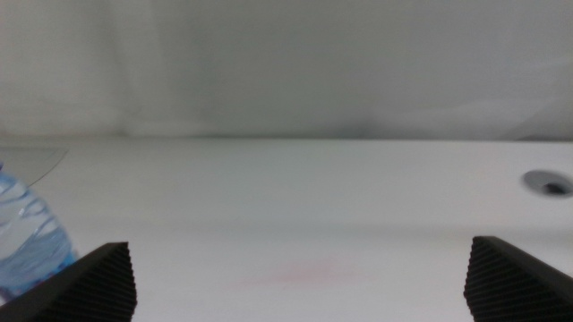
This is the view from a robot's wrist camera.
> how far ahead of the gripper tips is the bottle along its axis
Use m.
Approx. 0.16 m
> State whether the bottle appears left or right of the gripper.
Left
